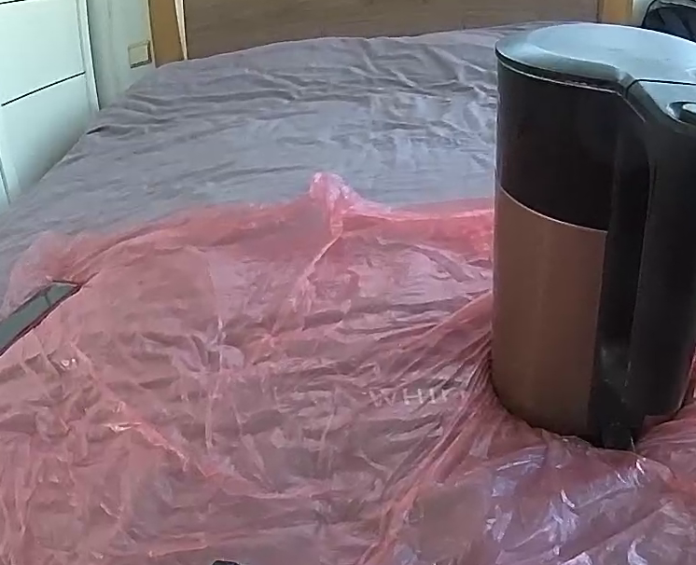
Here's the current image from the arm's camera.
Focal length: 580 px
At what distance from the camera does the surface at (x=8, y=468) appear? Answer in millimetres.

362

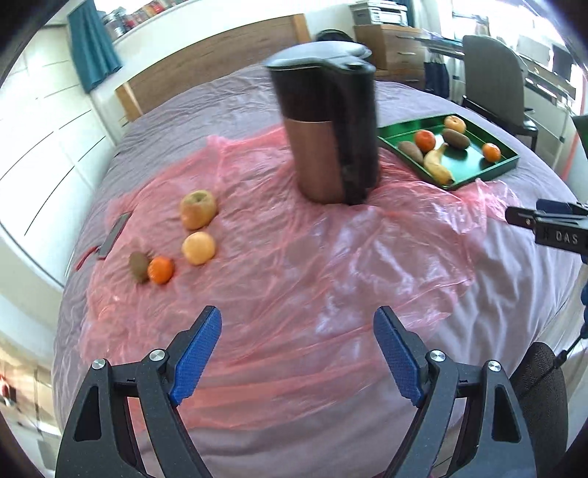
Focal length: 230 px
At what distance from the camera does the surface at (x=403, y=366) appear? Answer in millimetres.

71

